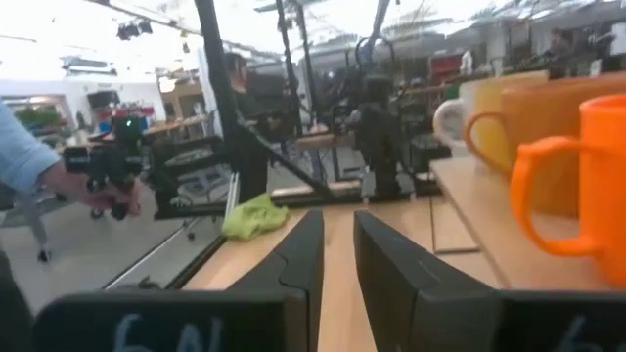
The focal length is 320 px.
Measured along the approach axis, the fingertips are short of the orange mug at (601, 145) by 0.043 m.
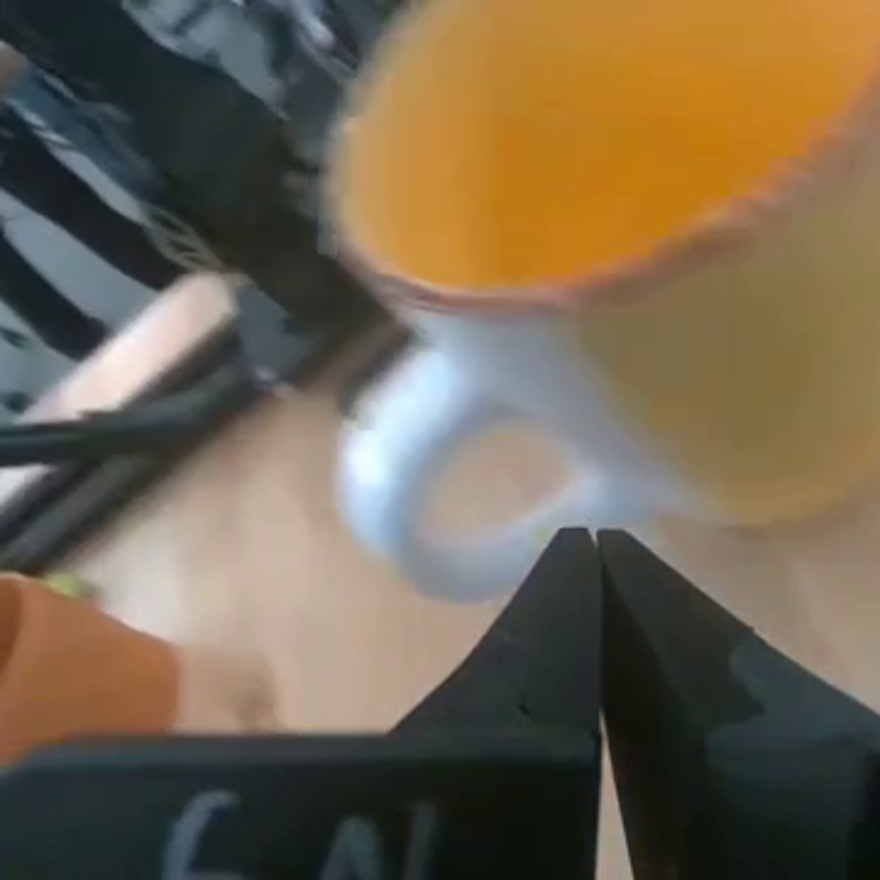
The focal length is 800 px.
Measured along the approach axis, the fingertips are short of the brownish-orange mug at (35, 673) by 0.210 m.
